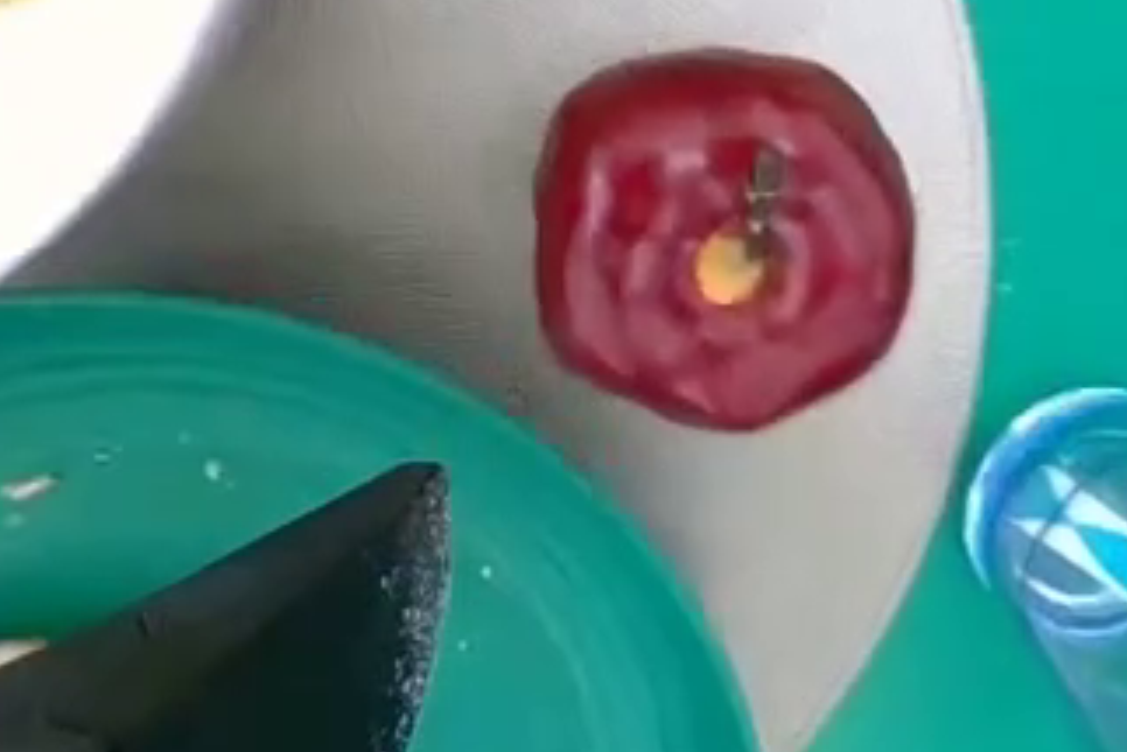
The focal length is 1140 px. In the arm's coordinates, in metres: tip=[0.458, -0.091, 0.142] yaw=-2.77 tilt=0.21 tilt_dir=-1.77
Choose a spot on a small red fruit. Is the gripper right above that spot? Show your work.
Small red fruit: at (733, 243)
Spot straight below the gripper: (748, 390)
Offset right in the picture ≈ -0.002 m
Offset up in the picture ≈ 0.021 m
Picture right, in the arm's axes = (cos(yaw), sin(yaw)) = (cos(-2.77), sin(-2.77)) = (-0.932, -0.363)
Picture up, in the arm's axes = (-sin(yaw), cos(yaw)) = (0.363, -0.932)
Move = offset right × picture right + offset up × picture up = -0.002 × (-0.932, -0.363) + 0.021 × (0.363, -0.932) = (0.009, -0.019) m
New position = tip + move = (0.458, -0.091) + (0.009, -0.019) = (0.467, -0.110) m
Length of the move = √(0.009² + (-0.019)²) = 0.021 m
Lined up (within 0.02 m)? 0.021 ≥ 0.02, so no
